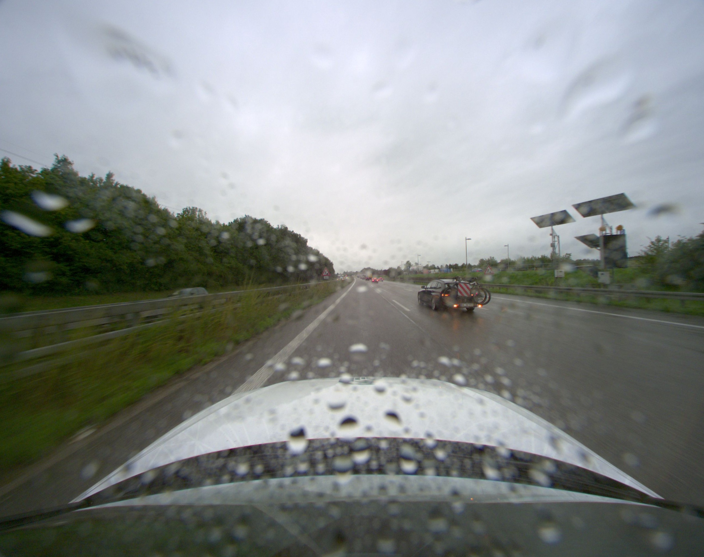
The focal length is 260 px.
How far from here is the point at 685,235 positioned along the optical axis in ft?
50.4

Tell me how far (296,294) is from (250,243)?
196 ft

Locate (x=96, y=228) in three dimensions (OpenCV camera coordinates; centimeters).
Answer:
(-2797, -516, 2825)

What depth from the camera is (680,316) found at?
9414mm

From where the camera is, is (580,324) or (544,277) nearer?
(580,324)

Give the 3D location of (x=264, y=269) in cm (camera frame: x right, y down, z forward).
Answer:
(-2427, -203, 6940)

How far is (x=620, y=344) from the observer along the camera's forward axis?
18.5ft

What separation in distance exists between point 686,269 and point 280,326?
74.7 ft

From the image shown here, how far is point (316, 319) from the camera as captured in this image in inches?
387

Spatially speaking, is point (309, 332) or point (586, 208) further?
point (586, 208)

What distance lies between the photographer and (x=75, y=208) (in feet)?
92.0

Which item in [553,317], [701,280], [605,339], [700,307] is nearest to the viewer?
[605,339]

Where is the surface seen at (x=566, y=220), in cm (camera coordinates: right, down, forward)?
(1665, -444, 2092)

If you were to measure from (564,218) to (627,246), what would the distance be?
5.58 metres

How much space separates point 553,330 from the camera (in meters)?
7.31

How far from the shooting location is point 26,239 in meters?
21.1

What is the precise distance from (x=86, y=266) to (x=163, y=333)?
3144 cm

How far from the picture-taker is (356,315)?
10891 mm

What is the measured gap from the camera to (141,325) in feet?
15.6

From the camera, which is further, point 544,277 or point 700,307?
point 544,277

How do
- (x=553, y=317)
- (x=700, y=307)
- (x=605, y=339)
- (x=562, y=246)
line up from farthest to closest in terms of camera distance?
(x=562, y=246)
(x=700, y=307)
(x=553, y=317)
(x=605, y=339)

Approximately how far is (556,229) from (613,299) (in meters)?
9.15

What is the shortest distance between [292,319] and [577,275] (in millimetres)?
25086
